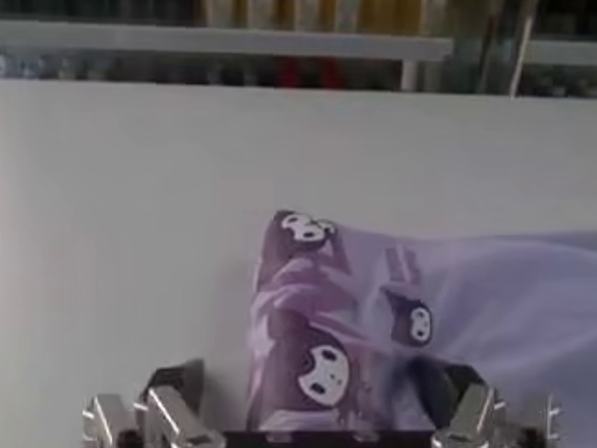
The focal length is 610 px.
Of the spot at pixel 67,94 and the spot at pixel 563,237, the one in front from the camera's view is the spot at pixel 563,237.
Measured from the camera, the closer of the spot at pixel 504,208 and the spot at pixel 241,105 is the spot at pixel 504,208.
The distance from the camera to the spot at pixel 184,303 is 272 mm.
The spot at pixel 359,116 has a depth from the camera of 486 mm.
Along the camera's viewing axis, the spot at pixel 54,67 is 1169 mm out.
